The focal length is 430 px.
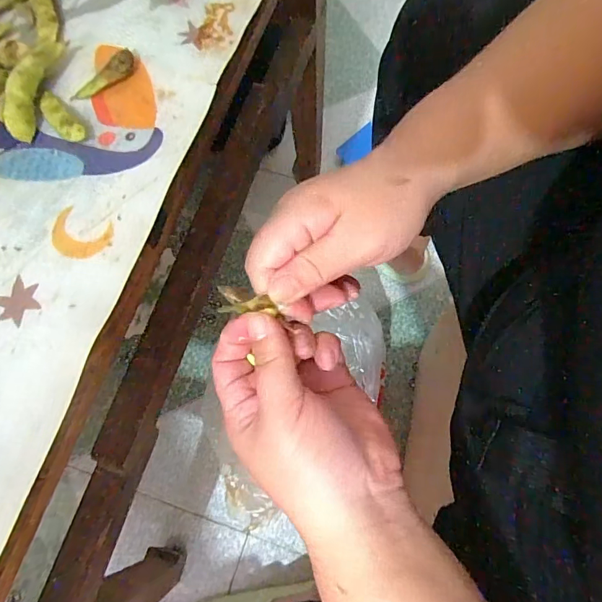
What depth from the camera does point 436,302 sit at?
0.732 m

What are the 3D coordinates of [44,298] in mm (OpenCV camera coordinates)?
(-118, -1, 199)

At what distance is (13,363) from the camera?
189 mm

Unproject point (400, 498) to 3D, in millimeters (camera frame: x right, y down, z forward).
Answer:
(46, 91, 200)

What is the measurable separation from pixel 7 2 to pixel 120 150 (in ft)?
0.441

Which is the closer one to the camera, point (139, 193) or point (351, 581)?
point (351, 581)

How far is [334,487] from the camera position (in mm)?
186

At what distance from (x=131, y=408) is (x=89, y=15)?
0.275 meters

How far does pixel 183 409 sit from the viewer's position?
2.263 feet

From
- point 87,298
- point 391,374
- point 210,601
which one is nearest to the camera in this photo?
point 87,298

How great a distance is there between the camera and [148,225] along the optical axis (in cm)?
21.1

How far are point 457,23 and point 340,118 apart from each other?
20.92 inches

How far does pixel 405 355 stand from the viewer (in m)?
0.711

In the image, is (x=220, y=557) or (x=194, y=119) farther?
(x=220, y=557)

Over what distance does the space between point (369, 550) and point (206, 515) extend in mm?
545

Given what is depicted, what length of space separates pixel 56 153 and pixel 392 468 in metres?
0.233

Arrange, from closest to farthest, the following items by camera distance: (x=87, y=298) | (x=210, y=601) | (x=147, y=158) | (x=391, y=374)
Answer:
(x=87, y=298)
(x=147, y=158)
(x=210, y=601)
(x=391, y=374)

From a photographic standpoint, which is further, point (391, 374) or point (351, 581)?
point (391, 374)

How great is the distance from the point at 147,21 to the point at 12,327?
19.4 cm

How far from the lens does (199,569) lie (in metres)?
0.617

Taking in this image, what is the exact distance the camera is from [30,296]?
20.0cm

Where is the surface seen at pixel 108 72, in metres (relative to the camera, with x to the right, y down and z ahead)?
(-0.106, -0.125, 0.236)

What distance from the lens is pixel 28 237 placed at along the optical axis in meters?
0.210
